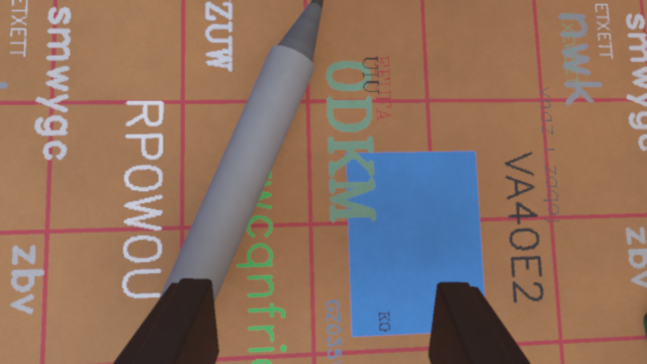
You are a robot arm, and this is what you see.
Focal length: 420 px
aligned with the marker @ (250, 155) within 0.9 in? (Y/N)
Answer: N
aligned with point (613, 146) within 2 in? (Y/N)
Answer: N
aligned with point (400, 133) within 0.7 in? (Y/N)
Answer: N
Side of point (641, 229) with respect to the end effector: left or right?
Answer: Right
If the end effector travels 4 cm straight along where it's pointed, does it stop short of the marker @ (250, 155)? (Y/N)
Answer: N
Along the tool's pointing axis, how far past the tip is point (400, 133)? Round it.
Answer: 5 cm
